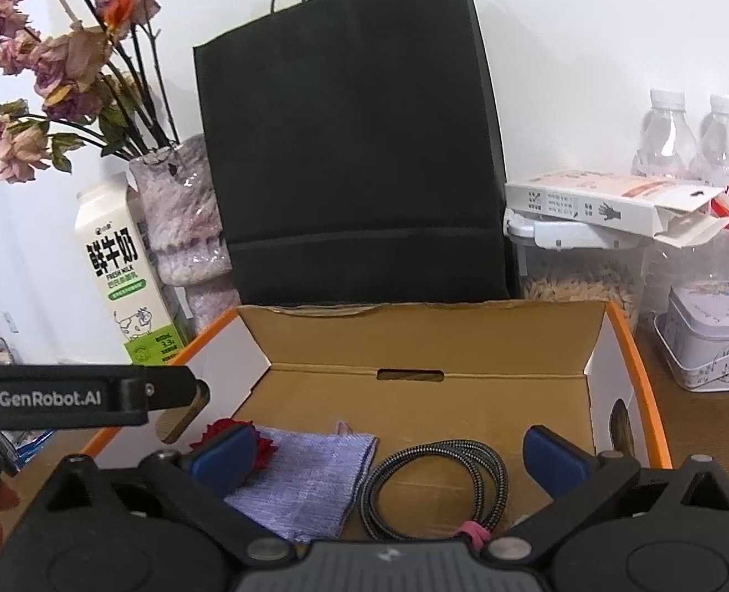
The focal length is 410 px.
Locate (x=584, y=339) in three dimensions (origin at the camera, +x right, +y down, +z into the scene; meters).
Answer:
(0.165, 0.030, 0.276)

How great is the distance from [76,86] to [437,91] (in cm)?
31.0

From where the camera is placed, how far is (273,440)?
0.959 feet

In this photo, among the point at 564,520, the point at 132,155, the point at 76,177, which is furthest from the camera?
the point at 76,177

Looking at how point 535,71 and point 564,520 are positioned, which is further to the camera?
point 535,71

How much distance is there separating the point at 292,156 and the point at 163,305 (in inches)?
9.41

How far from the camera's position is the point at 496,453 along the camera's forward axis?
0.226m

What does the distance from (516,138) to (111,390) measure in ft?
1.211

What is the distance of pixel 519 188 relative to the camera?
0.952 feet

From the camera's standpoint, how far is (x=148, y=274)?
415 millimetres

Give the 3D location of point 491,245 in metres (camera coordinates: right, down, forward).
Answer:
(0.089, -0.037, 0.281)

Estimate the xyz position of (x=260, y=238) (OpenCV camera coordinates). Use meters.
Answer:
(-0.094, -0.052, 0.365)

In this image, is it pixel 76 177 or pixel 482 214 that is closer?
pixel 482 214

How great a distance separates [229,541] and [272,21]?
346 mm

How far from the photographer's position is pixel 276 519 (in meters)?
0.221

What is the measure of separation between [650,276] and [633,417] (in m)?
0.177

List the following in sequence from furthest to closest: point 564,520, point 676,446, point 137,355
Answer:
point 137,355 > point 676,446 > point 564,520

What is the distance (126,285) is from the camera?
0.410 m

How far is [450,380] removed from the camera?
32.7 cm

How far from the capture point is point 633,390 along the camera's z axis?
185 millimetres

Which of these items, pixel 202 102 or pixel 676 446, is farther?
pixel 202 102

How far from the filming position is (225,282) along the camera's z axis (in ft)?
1.397

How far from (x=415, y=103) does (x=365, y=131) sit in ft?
0.144
